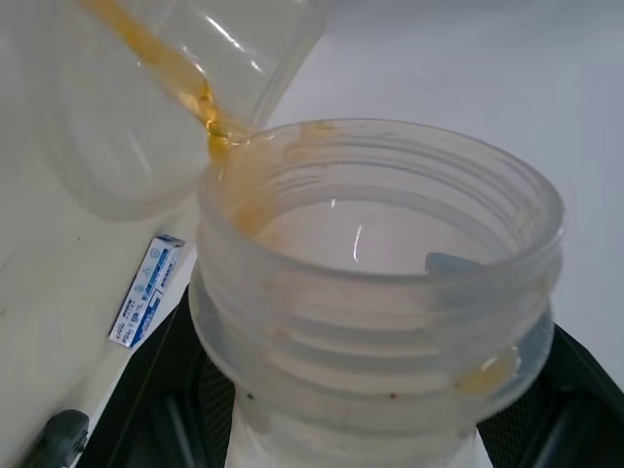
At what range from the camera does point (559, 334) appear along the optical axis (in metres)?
0.073

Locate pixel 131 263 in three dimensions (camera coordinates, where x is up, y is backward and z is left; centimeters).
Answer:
(-3.9, -48.5, 22.3)

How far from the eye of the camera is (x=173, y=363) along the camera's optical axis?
6.3 cm

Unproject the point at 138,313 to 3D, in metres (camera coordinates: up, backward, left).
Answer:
(-0.110, -0.522, 0.229)

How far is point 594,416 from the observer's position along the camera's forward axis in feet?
0.204

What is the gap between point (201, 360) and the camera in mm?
63

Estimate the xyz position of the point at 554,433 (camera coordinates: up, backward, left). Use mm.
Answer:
(-34, -64, -42)

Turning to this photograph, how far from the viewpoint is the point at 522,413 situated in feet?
0.221

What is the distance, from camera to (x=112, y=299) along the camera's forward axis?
489 millimetres

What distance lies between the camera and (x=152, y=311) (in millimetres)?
535

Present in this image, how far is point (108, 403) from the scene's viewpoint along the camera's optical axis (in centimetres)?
6.0

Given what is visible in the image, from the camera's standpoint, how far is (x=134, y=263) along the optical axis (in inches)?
19.52
